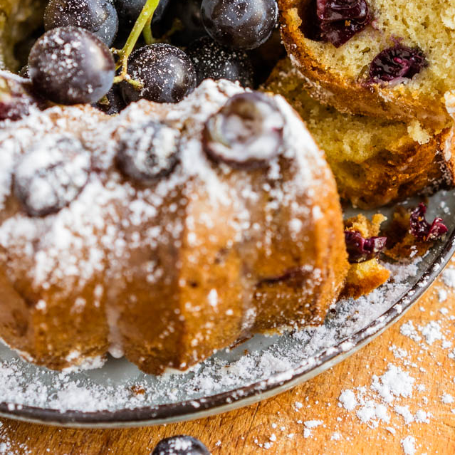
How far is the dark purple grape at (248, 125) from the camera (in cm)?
51.1
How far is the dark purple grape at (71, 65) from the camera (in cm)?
52.4
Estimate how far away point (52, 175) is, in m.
0.511
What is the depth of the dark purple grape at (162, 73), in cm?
54.6
